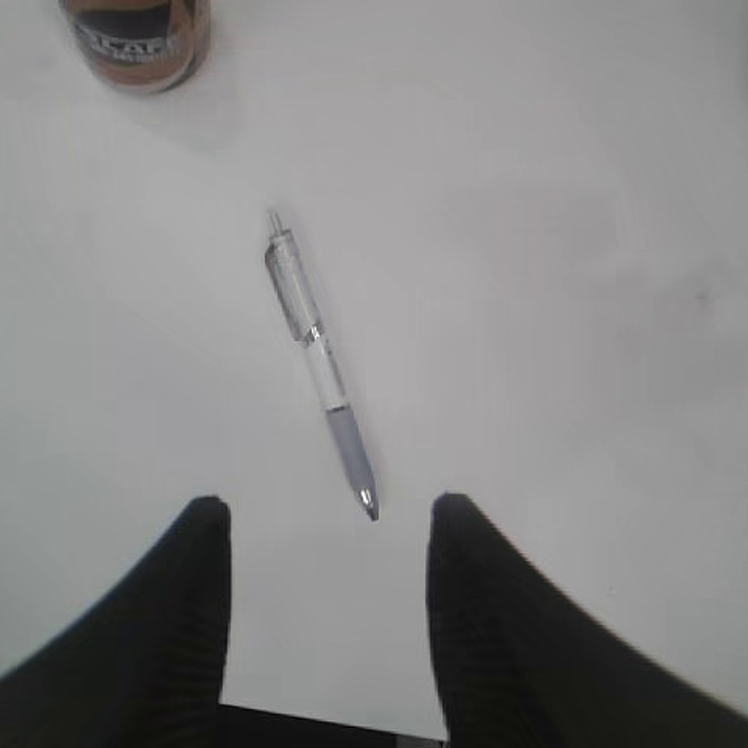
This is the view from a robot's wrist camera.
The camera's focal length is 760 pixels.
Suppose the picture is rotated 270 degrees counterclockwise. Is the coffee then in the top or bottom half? top
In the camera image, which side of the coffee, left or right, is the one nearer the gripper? right
